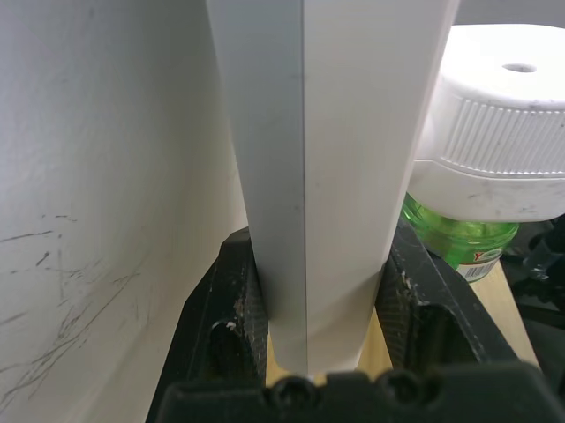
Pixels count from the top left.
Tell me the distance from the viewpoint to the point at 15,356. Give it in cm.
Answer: Around 7.6 cm.
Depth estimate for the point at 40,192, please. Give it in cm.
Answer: Around 7.2 cm.
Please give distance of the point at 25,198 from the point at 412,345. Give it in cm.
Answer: Around 8.2 cm.
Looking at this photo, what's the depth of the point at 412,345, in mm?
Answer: Around 65 mm.
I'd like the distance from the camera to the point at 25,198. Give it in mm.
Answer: Around 69 mm.
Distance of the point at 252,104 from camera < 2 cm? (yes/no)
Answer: No.
